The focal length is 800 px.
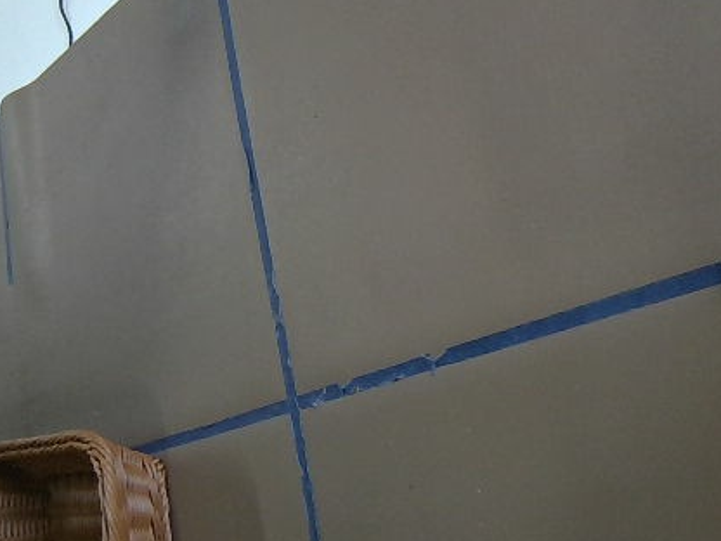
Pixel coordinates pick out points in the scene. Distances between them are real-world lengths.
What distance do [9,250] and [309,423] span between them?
485 mm

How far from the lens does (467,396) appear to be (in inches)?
18.05

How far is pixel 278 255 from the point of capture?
0.577m

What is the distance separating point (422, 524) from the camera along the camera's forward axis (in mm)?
477

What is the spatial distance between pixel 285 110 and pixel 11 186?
0.438m

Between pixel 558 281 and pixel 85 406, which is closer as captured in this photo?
pixel 558 281

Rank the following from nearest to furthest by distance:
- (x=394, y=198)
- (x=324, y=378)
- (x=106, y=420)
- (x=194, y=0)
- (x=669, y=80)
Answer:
(x=669, y=80) → (x=394, y=198) → (x=324, y=378) → (x=194, y=0) → (x=106, y=420)

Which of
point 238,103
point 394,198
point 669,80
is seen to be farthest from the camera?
point 238,103

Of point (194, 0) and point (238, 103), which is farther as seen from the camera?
point (194, 0)

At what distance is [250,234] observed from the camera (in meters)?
0.599

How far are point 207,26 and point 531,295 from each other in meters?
0.372

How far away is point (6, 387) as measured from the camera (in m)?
0.863

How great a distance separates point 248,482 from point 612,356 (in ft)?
0.987

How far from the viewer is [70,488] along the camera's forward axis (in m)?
0.748

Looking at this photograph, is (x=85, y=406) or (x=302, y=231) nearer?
(x=302, y=231)

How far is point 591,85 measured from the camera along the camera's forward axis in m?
0.411

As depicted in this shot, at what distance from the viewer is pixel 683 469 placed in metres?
0.371

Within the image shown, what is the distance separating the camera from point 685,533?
37.0cm

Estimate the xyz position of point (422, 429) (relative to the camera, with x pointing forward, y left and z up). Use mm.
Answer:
(480, -37, -95)

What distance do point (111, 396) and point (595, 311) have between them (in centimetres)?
47.0

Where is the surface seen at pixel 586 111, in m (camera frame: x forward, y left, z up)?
(0.413, -0.119, 0.083)

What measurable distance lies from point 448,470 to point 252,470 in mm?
177

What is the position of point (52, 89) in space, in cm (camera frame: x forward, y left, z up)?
(82.5, 31.0, 18.4)
